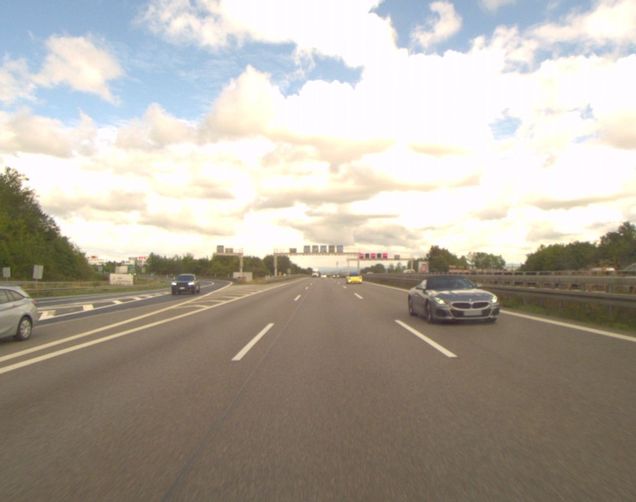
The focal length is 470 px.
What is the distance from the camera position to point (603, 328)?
37.9 feet

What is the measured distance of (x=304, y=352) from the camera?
9.31 meters

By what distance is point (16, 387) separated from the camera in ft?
23.6

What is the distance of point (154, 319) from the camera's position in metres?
18.0

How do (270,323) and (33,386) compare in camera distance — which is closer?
(33,386)

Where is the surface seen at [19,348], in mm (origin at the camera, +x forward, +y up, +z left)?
(11466, -2422, 7360)

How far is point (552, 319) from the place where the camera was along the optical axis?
14051mm

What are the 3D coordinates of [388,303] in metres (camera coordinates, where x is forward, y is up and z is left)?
(21.70, -2.51, -3.32)

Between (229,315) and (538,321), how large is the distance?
36.6 feet

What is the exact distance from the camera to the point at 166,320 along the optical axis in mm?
17373

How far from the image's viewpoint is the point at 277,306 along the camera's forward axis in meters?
22.4

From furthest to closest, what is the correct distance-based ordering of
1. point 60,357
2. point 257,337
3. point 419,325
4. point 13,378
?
1. point 419,325
2. point 257,337
3. point 60,357
4. point 13,378

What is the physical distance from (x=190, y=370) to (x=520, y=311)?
491 inches

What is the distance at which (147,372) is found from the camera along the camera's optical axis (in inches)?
312

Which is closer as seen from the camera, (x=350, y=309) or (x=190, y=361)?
(x=190, y=361)

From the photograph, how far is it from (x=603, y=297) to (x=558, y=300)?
4.51 feet

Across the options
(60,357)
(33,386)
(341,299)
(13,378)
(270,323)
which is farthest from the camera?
(341,299)

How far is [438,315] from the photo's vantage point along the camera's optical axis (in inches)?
621

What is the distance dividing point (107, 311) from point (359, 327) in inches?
575

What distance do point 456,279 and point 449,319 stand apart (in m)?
13.2

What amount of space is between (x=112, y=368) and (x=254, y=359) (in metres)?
2.60

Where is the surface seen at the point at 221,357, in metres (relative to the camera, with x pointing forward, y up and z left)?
(9.04, -2.11, 1.86)

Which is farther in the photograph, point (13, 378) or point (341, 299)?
point (341, 299)
